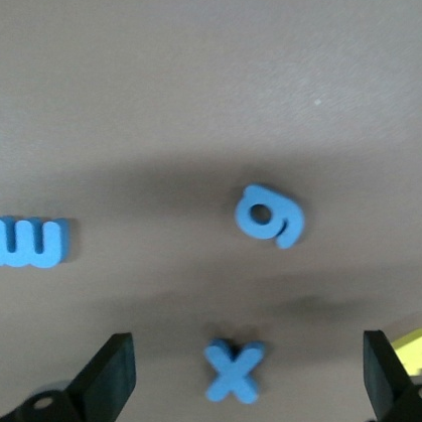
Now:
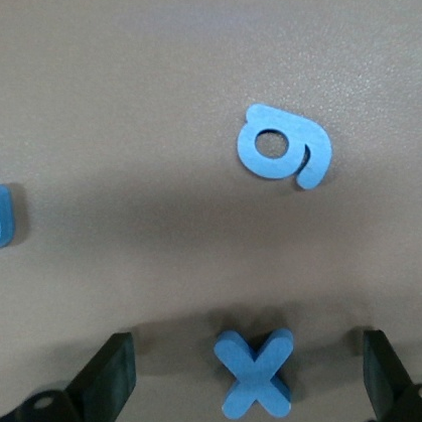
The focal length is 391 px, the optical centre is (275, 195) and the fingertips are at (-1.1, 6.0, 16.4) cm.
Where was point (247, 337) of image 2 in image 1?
[229, 345]
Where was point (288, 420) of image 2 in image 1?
[254, 406]
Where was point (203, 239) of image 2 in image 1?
[204, 273]
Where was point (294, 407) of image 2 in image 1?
[259, 397]
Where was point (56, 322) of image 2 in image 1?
[90, 318]
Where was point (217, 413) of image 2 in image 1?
[201, 396]
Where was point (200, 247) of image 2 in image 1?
[202, 278]
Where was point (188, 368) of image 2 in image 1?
[183, 361]
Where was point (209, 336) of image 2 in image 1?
[201, 341]
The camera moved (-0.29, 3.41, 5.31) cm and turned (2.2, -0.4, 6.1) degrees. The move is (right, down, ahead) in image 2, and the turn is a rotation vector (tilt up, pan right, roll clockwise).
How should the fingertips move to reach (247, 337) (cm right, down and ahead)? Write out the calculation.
Same point in image 1: (229, 345)
Lens distortion: small
With the camera's turn undone = (229, 345) rotated by (-2.2, 0.4, -6.1) degrees = (248, 366)
Disparity in y = 366 - 337 = 29 px
Pixels from centre = 366 - 195 = 171 px
Depth = (focal length * move down - pixels from centre * move ahead) / disparity = (391 * 3.41 - 171 * 5.31) / 29 = (1333.31 - 908.01) / 29 = 425.3 / 29 = 14.7 cm
Right of the camera = (x - centre x) * depth / focal length = (247 - 275) * 14.7 / 391 = -1.1 cm
Down from the camera = (y - centre y) * depth / focal length = (337 - 195) * 14.7 / 391 = 5.3 cm
From the fingertips = (right, down, depth) - fingertips = (-1.1, 5.3, 14.7) - (-1.1, 6.0, 16.4) = (0.0, -0.7, -1.7) cm
Between the fingers? yes
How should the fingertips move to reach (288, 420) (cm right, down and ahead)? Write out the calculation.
Same point in image 1: (254, 406)
Lens distortion: small
With the camera's turn undone = (254, 406) rotated by (-2.2, 0.4, -6.1) degrees = (280, 427)
Disparity in x = 280 - 288 = -8 px, too small to triangulate
Depth by eye ≈ 15.3 cm
Right of the camera = (x - centre x) * depth / focal length = (288 - 275) * 15.3 / 391 = 0.5 cm
Down from the camera = (y - centre y) * depth / focal length = (420 - 195) * 15.3 / 391 = 8.8 cm
From the fingertips = (right, down, depth) - fingertips = (0.5, 8.8, 15.3) - (-1.1, 6.0, 16.4) = (1.6, 2.8, -1.1) cm
Between the fingers? no
